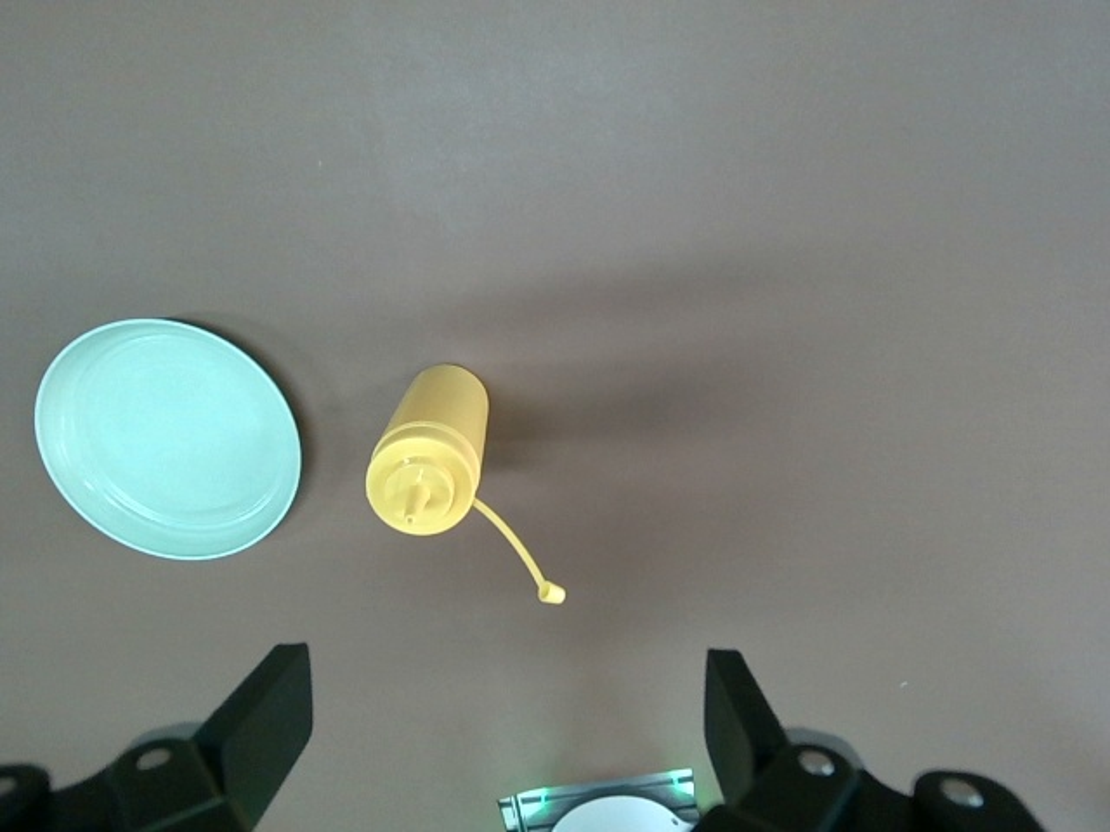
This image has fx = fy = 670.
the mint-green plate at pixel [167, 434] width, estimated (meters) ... 0.20
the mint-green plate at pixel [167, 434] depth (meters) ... 0.53
